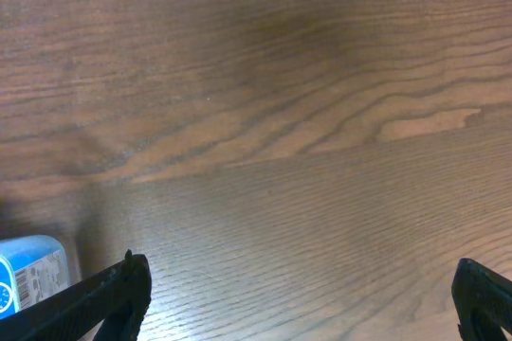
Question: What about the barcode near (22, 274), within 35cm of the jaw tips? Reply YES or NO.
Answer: YES

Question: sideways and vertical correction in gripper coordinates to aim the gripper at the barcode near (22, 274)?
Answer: 17.5cm to the left, 6.8cm down

